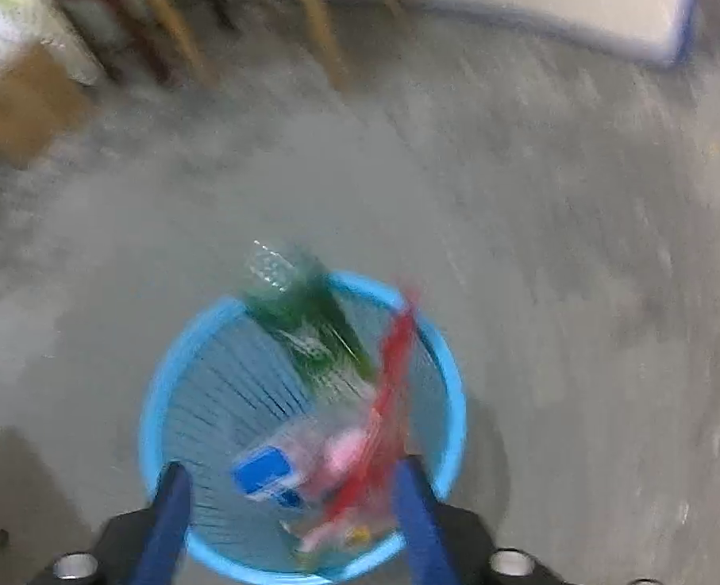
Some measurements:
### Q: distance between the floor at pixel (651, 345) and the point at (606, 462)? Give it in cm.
Roughly 15.9 centimetres.

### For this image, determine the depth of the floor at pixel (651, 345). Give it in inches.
Roughly 20.5 inches.

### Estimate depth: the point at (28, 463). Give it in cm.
Roughly 59.4 centimetres.

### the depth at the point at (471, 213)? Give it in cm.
Roughly 68.2 centimetres.

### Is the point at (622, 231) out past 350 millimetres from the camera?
Yes.

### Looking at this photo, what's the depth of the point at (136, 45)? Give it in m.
Roughly 1.004 metres.

